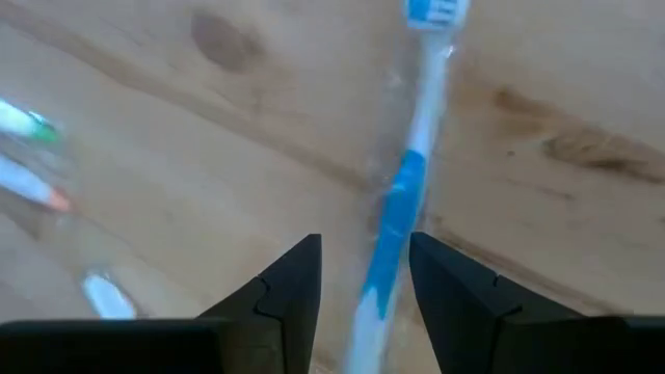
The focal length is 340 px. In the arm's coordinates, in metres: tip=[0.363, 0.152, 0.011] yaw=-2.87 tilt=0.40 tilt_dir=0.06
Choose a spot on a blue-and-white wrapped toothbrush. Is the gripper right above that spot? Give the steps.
Blue-and-white wrapped toothbrush: pixel (400, 209)
Where the gripper would land: (385, 225)
Error right in the image ≈ 0.005 m
Error up in the image ≈ 0.007 m
Image right, in the arm's axes = (cos(yaw), sin(yaw)) = (cos(-2.87), sin(-2.87)) = (-0.963, -0.268)
Image up, in the arm's axes = (-sin(yaw), cos(yaw)) = (0.268, -0.963)
Move = error right * image right + error up * image up = 0.005 * (-0.963, -0.268) + 0.007 * (0.268, -0.963) = (-0.003, -0.008) m
Target = tip + move = (0.363, 0.152) + (-0.003, -0.008) = (0.360, 0.144) m
Distance to move = sqrt((-0.003)^2 + (-0.008)^2) = 0.009 m
Lined up (within 0.02 m)? 0.009 < 0.02, so yes
